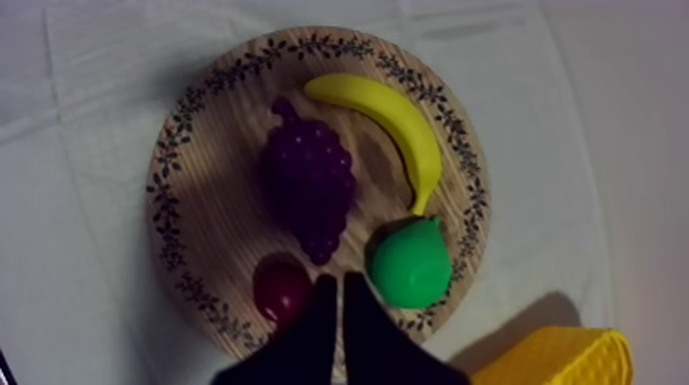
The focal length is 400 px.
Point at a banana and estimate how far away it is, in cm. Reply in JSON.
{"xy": [353, 91], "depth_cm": 31.7}
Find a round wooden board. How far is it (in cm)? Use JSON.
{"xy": [216, 232], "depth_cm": 30.7}
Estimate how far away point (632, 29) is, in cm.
43.7
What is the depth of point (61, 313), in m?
0.264
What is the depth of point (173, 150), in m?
0.297
